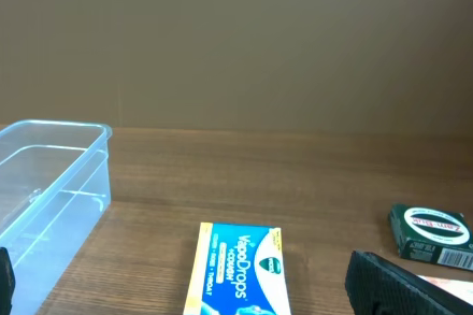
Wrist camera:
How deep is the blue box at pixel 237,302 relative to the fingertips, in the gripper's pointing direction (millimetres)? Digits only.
119
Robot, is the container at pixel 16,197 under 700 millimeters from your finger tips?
yes
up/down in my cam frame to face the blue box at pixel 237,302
down
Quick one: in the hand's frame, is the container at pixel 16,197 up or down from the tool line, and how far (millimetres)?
down by 175
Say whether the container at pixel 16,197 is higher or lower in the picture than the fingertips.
higher
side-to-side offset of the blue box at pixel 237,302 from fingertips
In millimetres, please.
right by 36
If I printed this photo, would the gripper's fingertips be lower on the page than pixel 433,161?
yes
